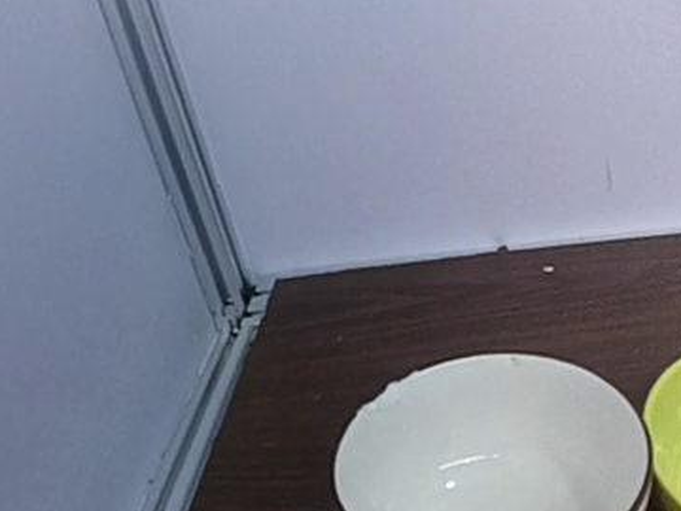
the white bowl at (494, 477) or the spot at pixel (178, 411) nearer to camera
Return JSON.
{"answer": "white bowl at (494, 477)"}

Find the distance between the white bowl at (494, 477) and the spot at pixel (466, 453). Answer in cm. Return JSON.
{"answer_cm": 1.6}

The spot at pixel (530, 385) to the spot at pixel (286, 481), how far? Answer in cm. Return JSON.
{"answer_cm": 13.5}

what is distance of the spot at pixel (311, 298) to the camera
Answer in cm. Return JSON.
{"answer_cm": 46.8}

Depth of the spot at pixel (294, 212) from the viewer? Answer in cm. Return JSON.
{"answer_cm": 51.6}

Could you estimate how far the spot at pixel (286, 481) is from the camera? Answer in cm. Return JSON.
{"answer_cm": 30.6}

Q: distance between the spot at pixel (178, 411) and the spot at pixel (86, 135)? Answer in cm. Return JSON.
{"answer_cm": 19.3}

